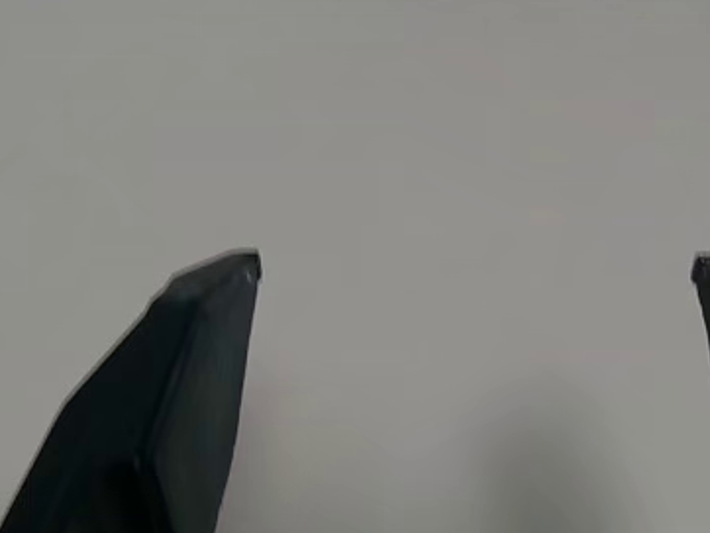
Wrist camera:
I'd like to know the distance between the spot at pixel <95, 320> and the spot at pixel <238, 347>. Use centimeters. Approx. 10.3 centimeters.
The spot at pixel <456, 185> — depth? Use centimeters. Approx. 22.7 centimeters.
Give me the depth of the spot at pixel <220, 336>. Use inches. Approx. 4.0 inches.
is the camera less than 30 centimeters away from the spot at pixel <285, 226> Yes.
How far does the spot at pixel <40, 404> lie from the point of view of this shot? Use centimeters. Approx. 18.6 centimeters.
